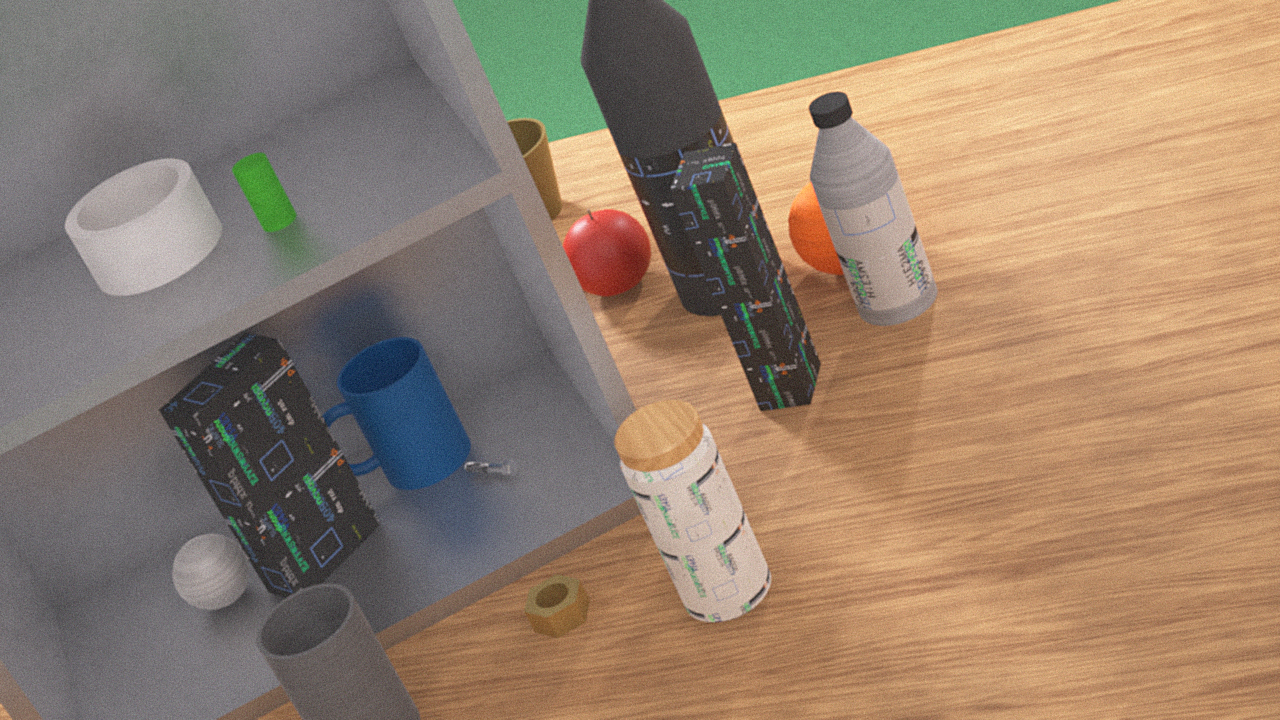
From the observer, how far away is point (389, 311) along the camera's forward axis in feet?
5.614

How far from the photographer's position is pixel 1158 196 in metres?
1.675

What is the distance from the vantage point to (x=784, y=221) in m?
1.840

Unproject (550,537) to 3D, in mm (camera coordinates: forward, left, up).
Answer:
(1572, 65, -128)

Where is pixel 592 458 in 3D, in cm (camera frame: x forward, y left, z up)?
(163.2, 3.6, -7.4)

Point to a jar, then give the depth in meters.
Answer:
(692, 511), 1.397 meters

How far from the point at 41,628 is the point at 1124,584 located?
0.806 metres

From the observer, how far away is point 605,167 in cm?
203.0

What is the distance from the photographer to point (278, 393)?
1570 mm

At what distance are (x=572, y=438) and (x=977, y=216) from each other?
37.4 cm

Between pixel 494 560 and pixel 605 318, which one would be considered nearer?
pixel 494 560

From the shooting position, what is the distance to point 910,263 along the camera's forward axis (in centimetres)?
164.0

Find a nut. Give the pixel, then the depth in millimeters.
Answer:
(557,606), 1499 millimeters

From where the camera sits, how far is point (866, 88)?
6.480 ft

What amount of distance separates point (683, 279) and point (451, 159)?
0.332 metres

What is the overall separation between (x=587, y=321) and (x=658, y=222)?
24.3 centimetres

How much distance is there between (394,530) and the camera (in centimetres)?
164.8

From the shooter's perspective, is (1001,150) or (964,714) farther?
(1001,150)
